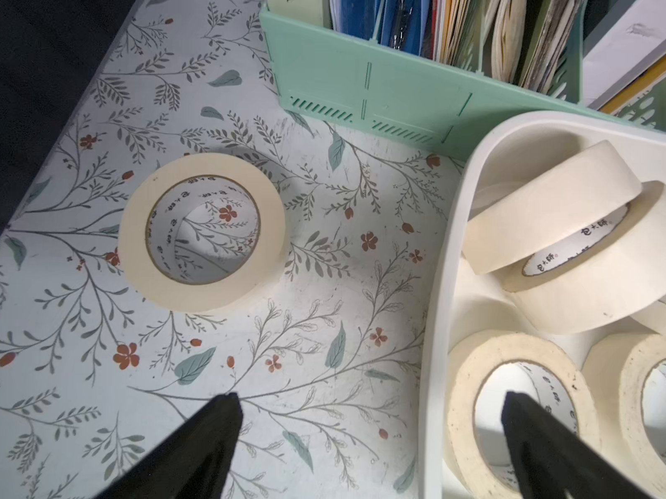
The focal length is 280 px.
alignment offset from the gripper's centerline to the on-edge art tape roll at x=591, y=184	right 0.125 m / up 0.047 m
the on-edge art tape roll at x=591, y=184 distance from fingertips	0.162 m
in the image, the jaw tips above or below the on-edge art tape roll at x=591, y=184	below
